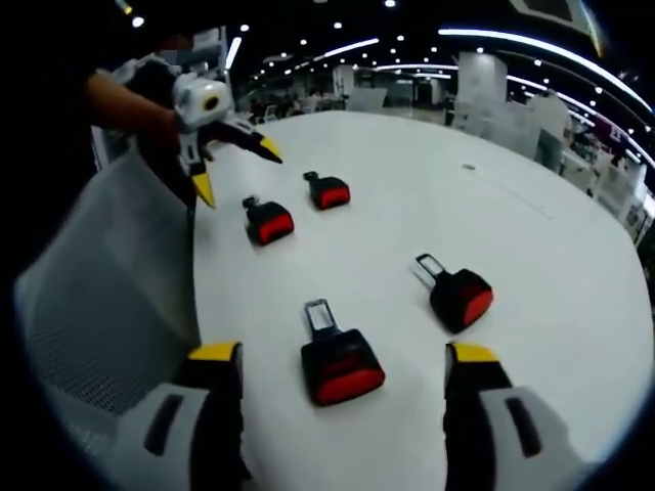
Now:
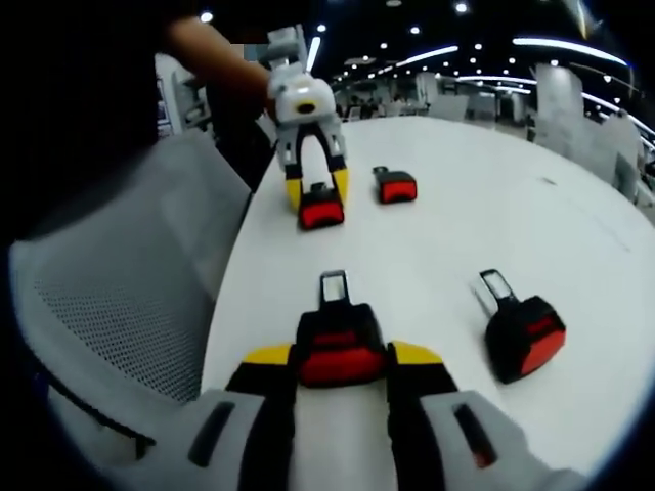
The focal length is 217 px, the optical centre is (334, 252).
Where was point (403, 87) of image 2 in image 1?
[319, 81]
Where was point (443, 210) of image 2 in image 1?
[375, 208]
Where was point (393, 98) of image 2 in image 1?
[308, 93]
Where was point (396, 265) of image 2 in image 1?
[347, 263]
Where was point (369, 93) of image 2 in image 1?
[285, 89]
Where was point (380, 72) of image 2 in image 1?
[296, 67]
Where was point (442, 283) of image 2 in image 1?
[387, 271]
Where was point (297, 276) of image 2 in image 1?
[267, 288]
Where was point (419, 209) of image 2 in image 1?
[354, 209]
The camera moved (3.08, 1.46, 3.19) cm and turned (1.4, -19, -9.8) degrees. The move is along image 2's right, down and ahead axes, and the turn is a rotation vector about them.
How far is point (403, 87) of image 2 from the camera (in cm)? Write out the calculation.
In image 1: (319, 81)
Lens distortion: too large to triangulate
Depth ≈ 438.0 cm
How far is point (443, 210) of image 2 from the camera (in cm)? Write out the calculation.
In image 1: (375, 208)
Lens distortion: too large to triangulate
Depth ≈ 24.0 cm
